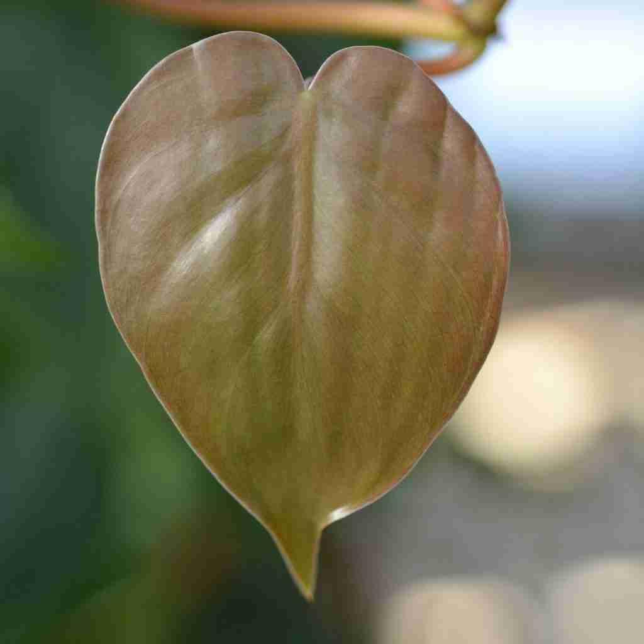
**Question:** How far apart, point to point, are the surface at (x=240, y=316) and the philodendron leaf at pixel (x=301, y=268)? (Unit: centimeters) No need to be exact.
**Answer:** Approx. 1 cm

**Question:** Which one is more in the foreground, the surface at (x=240, y=316) or the surface at (x=447, y=5)?
**Answer:** The surface at (x=240, y=316)

**Question:** From the camera, how far is the philodendron leaf at pixel (x=301, y=268)? (Unit: centimeters) No need to be exact.
**Answer:** Approx. 23 cm

**Question:** Checking: how far is the surface at (x=447, y=5) from the surface at (x=382, y=426)? (Unit: centimeters) No need to be exact.
**Answer:** Approx. 11 cm

**Question:** Give the depth of the surface at (x=382, y=426) relative to the camera. (Unit: centimeters) No need to be exact.
**Answer:** Approx. 24 cm

